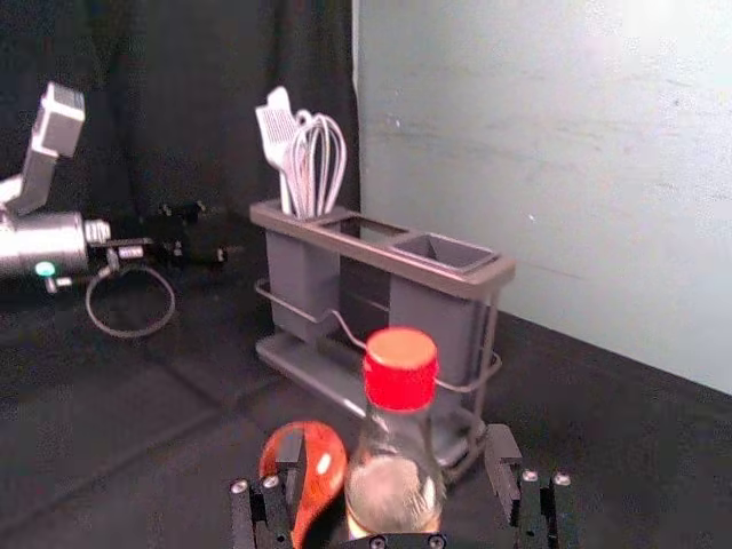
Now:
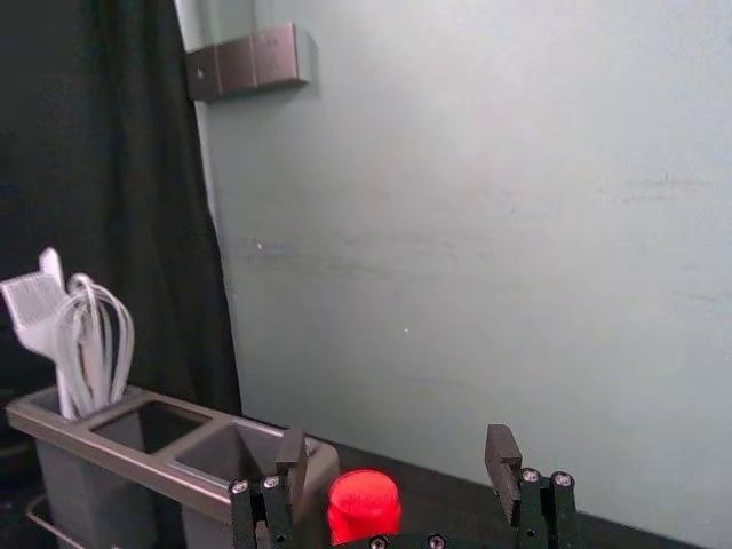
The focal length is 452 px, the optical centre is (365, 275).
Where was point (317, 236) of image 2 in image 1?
[457, 117]
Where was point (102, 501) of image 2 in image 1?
[312, 285]
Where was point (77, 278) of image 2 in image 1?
[300, 113]
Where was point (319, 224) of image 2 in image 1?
[461, 105]
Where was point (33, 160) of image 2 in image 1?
[212, 21]
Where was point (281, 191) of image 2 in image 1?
[427, 68]
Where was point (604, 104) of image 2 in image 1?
out of view
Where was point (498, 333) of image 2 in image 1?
[627, 230]
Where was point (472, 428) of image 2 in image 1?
[579, 317]
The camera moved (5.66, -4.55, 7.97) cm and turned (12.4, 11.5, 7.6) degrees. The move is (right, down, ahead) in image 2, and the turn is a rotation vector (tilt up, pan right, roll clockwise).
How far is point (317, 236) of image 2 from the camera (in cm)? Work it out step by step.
Match in image 1: (457, 117)
Lens distortion: small
With the camera's turn undone = (457, 117) rotated by (-12.4, -11.5, -7.6) degrees = (349, 218)
Shift in x = 349 - 317 = 32 px
Pixels from centre = 349 - 365 = -16 px
Depth = (focal length × move right - pixels from centre × move ahead) / shift = (452 × 5.66 - (-16) × 7.97) / 32 = (2558.32 - (-127.52)) / 32 = 2685.84 / 32 = 83.9 cm
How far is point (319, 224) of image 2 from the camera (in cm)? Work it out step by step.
Match in image 1: (461, 105)
Lens distortion: small
With the camera's turn undone = (461, 105) rotated by (-12.4, -11.5, -7.6) degrees = (351, 207)
Shift in x = 351 - 319 = 32 px
Pixels from centre = 351 - 365 = -14 px
Depth = (focal length × move right - pixels from centre × move ahead) / shift = (452 × 5.66 - (-14) × 7.97) / 32 = (2558.32 - (-111.58)) / 32 = 2669.9 / 32 = 83.4 cm
